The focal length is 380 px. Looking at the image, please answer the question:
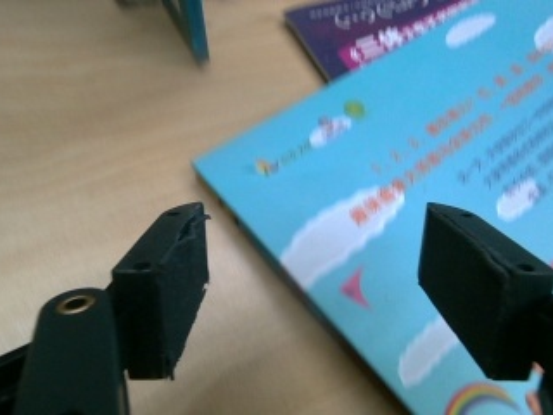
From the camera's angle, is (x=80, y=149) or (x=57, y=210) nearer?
(x=57, y=210)

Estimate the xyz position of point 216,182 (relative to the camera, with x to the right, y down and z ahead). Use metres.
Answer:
(-0.025, -0.011, 0.160)

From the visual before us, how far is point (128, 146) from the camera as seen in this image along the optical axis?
0.179m

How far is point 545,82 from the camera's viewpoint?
195mm

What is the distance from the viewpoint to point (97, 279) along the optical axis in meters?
0.139

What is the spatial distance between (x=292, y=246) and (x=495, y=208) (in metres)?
0.086

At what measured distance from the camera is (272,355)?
0.134m

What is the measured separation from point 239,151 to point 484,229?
0.364 feet

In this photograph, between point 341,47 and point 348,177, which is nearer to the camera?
point 348,177

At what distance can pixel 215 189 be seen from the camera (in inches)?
6.21

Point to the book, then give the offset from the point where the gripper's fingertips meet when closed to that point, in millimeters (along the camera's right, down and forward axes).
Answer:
(467, 173), offset (73, -23, 49)

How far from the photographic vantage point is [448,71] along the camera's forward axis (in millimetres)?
200

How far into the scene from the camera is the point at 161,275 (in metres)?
0.069

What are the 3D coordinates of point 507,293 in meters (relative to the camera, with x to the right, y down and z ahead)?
(0.042, 0.016, 0.067)

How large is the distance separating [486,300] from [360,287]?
0.205 feet

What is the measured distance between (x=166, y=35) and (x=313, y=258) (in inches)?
7.22

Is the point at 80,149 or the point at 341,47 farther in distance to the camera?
the point at 341,47

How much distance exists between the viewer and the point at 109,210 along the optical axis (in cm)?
15.7
